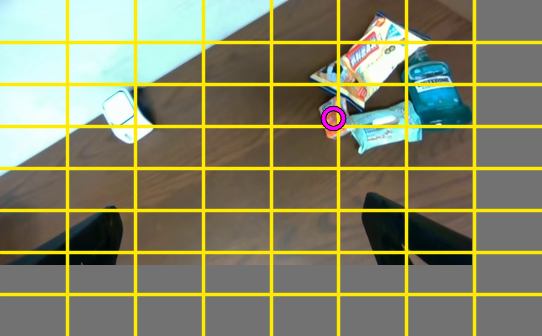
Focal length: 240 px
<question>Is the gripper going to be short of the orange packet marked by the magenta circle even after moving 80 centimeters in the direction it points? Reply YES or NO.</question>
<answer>NO.</answer>
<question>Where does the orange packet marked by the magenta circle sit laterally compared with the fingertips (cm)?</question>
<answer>Right: 20.1 centimeters.</answer>
